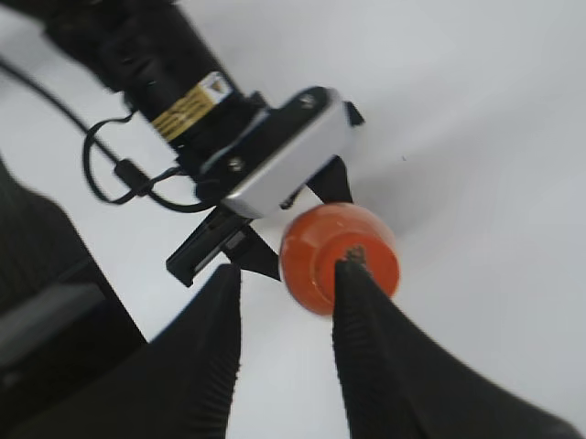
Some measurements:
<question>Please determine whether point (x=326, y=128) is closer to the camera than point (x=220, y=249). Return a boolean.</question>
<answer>True</answer>
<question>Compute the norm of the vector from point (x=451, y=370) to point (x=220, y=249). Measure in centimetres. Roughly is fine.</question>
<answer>24cm.</answer>
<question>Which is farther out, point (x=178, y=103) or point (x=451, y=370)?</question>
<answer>Point (x=178, y=103).</answer>
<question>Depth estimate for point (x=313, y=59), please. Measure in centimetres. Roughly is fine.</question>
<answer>43cm.</answer>
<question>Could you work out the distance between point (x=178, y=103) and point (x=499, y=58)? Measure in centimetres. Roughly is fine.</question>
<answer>31cm.</answer>
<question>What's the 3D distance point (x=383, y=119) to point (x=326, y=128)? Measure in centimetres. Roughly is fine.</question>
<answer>22cm.</answer>
